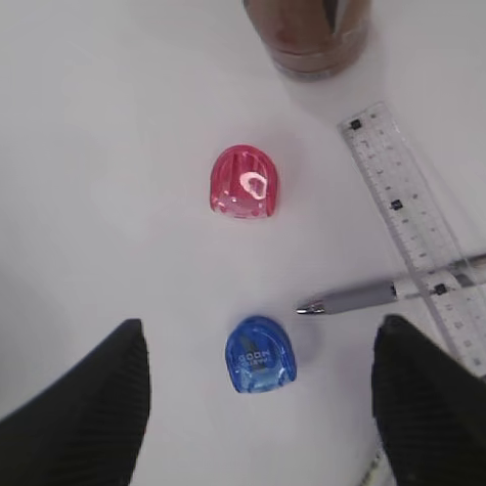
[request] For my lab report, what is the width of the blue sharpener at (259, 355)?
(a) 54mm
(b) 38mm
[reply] b
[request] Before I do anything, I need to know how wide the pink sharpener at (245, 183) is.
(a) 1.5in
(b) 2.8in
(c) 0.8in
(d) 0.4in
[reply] a
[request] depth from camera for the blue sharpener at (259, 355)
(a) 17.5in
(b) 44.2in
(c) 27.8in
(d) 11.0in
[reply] d
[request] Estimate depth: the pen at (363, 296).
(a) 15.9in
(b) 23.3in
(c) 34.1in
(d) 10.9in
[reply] d
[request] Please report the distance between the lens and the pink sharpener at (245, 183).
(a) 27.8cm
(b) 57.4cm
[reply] a
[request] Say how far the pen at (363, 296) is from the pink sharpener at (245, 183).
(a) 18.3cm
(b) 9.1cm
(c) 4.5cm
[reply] b
